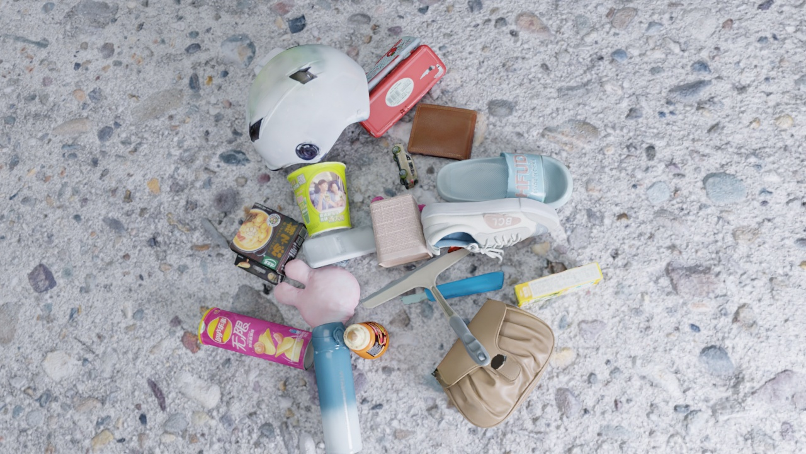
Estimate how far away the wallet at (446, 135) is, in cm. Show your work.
Opposite edges: (411, 127), (474, 136)
Physical span across the line of sight: about 12.1 cm
Span in the image = sqrt((474 - 411)^2 + (136 - 127)^2) = 64 px
Focal length: about 580 px
Distance = focal length * physical span / span in the image = 580 * 12.1 / 64 = 109.7 cm
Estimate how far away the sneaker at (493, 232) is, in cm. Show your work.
Opposite edges: (423, 236), (562, 227)
Physical span across the line of sight: about 23.7 cm
Span in the image = sqrt((562 - 423)^2 + (236 - 227)^2) = 139 px
Distance = focal length * physical span / span in the image = 580 * 23.7 / 139 = 98.9 cm
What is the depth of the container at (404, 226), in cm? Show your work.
Opposite edges: (391, 197), (406, 264)
Physical span across the line of sight: about 12.1 cm
Span in the image = sqrt((406 - 391)^2 + (264 - 197)^2) = 69 px
Distance = focal length * physical span / span in the image = 580 * 12.1 / 69 = 101.7 cm
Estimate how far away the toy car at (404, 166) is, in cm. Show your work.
Opposite edges: (398, 143), (411, 188)
Physical span across the line of sight: about 8.9 cm
Span in the image = sqrt((411 - 398)^2 + (188 - 143)^2) = 47 px
Distance = focal length * physical span / span in the image = 580 * 8.9 / 47 = 109.8 cm
